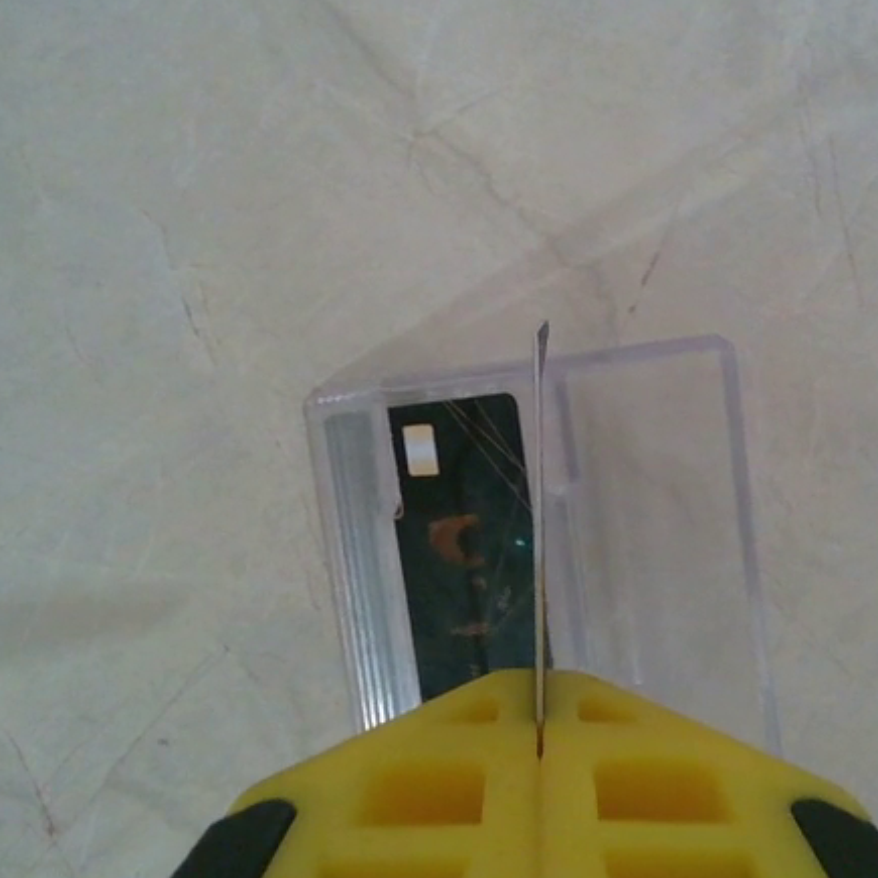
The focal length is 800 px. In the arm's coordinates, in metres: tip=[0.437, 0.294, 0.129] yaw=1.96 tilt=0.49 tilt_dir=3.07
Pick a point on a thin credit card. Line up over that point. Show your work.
Thin credit card: at (463, 525)
Where the gripper would land: (443, 561)
Gap right in the image ~ 0.004 m
Gap up in the image ~ 0.008 m
Image right, in the arm's axes = (cos(yaw), sin(yaw)) = (cos(1.96), sin(1.96)) = (-0.379, 0.925)
Image up, in the arm's axes = (-sin(yaw), cos(yaw)) = (-0.925, -0.379)
Move = gap right * image right + gap up * image up = 0.004 * (-0.379, 0.925) + 0.008 * (-0.925, -0.379) = (-0.009, 0.001) m
New position = tip + move = (0.437, 0.294) + (-0.009, 0.001) = (0.428, 0.295) m
Length of the move = sqrt((-0.009)**2 + 0.001**2) = 0.009 m
Lined up to begin with (within 0.02 m)? 0.009 < 0.02, so yes
